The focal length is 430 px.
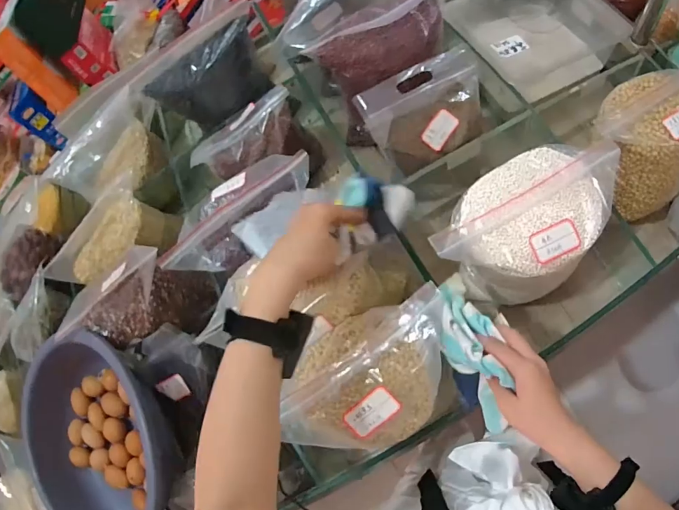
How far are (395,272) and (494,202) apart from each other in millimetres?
285

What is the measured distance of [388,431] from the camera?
483mm

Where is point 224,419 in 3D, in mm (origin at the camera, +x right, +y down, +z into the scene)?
(-104, 137, 343)

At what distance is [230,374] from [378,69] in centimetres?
47.3

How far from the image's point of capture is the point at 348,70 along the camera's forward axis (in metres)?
0.611

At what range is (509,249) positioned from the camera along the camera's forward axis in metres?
0.469

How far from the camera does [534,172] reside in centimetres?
49.2

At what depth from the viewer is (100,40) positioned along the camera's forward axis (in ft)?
4.830

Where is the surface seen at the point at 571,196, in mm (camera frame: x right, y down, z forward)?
(281, -75, 470)

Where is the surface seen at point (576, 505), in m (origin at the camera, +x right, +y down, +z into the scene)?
(0.233, 0.267, 0.346)

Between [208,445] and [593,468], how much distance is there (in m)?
0.358

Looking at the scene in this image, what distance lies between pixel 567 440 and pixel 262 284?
1.069 ft

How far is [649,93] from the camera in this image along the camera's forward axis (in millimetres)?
477

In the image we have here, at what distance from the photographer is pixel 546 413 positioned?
363 millimetres

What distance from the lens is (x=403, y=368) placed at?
492 millimetres

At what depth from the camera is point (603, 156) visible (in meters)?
0.456
